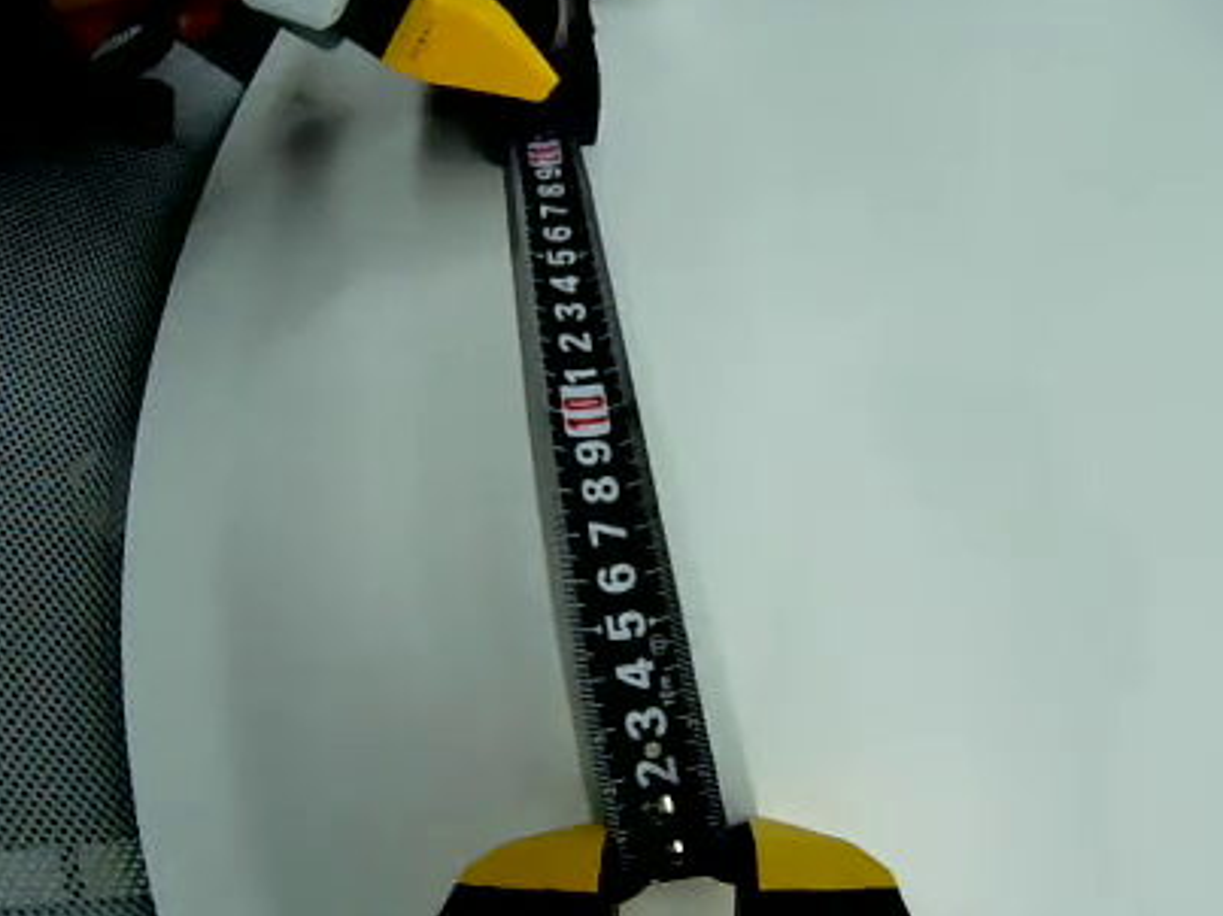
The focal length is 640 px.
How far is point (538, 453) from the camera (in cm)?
15.4
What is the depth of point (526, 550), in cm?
14.7
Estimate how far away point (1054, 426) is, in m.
0.15
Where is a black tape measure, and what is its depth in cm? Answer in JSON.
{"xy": [626, 650], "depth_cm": 11.8}
